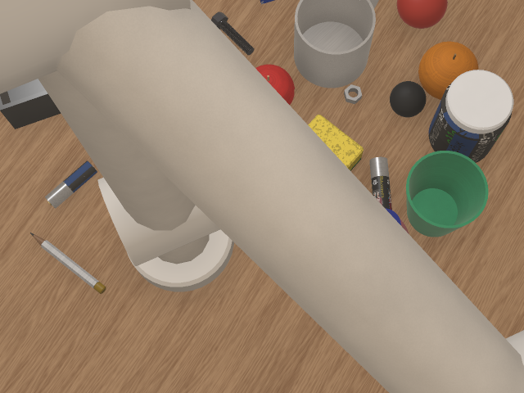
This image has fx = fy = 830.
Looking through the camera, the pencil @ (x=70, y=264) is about 94.7 cm away.
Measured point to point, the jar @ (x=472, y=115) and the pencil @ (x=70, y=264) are 47.4 cm apart.
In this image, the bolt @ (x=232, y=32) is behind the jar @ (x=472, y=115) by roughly 14.5 cm.
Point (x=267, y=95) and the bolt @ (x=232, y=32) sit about 63.9 cm from each other.
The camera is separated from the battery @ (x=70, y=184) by 96.7 cm.
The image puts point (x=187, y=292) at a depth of 94.3 cm.
